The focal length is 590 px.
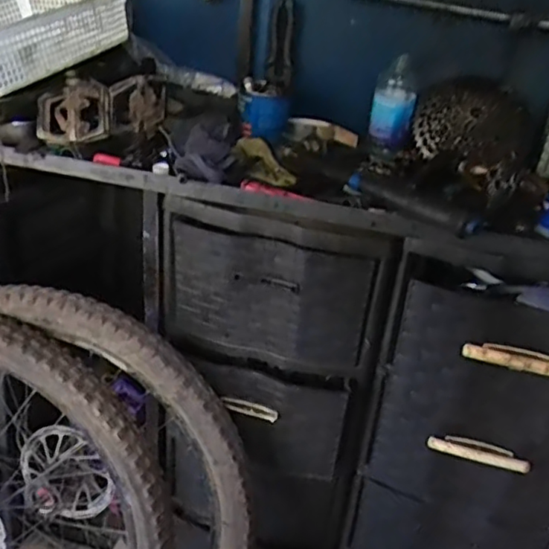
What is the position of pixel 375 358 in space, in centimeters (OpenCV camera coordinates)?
(15.0, 12.6, 87.4)

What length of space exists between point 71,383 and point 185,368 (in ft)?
0.52

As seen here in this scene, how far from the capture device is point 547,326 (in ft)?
2.21

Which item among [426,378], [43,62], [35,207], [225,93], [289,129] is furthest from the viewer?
[35,207]

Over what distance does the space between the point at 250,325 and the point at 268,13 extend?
23.46 inches

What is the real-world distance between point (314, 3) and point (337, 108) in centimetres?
19.3

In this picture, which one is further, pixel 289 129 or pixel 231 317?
pixel 289 129

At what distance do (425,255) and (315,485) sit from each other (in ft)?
1.42

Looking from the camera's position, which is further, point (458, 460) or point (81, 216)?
point (81, 216)

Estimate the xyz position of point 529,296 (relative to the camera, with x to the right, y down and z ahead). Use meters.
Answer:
(0.295, 0.025, 0.678)

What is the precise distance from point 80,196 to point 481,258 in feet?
3.09

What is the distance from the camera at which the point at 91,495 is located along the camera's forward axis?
0.98m

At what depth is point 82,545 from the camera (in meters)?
0.96

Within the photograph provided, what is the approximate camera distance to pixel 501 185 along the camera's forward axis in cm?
72.5

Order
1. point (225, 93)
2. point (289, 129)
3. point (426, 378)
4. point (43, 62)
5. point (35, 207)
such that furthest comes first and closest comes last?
point (35, 207) → point (225, 93) → point (289, 129) → point (43, 62) → point (426, 378)

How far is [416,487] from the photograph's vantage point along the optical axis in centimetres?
93.3

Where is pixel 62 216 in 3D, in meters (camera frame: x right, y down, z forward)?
(-0.504, -0.137, 1.390)

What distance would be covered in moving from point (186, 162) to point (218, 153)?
74mm

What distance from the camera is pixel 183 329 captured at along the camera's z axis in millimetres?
936

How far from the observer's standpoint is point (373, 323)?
2.793ft

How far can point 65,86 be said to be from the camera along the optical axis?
887mm

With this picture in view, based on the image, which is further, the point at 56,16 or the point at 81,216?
the point at 81,216

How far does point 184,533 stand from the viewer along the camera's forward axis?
1119mm
